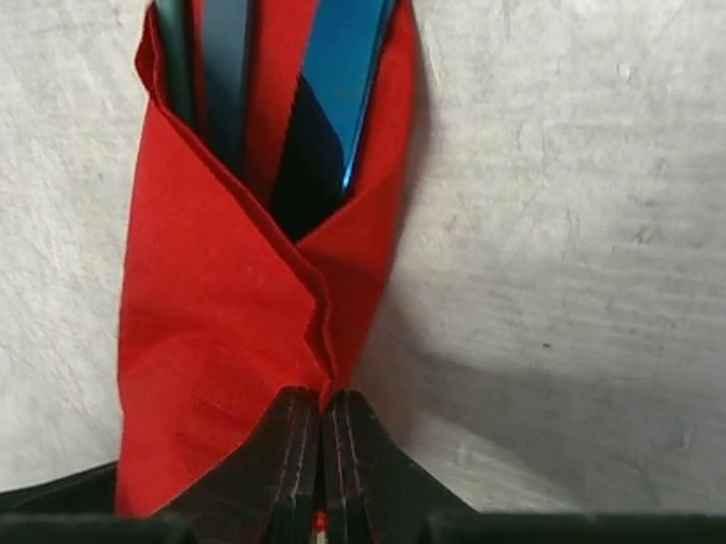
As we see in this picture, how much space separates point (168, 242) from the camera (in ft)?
0.53

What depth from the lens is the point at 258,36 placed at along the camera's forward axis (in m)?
0.15

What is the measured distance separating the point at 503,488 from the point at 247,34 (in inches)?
4.32

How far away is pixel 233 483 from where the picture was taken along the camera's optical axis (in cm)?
8.8

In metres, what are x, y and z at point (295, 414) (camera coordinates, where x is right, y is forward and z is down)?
(-0.012, 0.120, 0.025)

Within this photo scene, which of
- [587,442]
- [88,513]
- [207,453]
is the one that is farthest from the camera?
[88,513]

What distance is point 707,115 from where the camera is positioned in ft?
0.33

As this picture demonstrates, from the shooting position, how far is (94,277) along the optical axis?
246 mm

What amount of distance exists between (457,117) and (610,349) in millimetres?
49

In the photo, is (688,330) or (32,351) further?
(32,351)

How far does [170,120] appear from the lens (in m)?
0.15

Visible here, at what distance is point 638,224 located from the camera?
11.3cm

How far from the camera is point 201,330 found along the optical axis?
0.17 metres

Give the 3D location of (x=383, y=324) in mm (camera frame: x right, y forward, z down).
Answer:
(4, 157, 12)

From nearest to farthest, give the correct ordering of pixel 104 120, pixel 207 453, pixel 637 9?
pixel 637 9 < pixel 207 453 < pixel 104 120

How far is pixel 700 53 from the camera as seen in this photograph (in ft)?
0.33

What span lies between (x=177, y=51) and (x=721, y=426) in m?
0.13

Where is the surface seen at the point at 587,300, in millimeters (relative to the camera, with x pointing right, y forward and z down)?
(39, 122, 5)

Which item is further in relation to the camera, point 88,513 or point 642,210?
point 88,513

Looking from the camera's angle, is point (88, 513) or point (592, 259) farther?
point (88, 513)

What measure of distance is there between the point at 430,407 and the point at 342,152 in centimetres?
5.9

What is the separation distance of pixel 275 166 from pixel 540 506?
0.09 m

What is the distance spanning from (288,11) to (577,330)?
3.29 inches
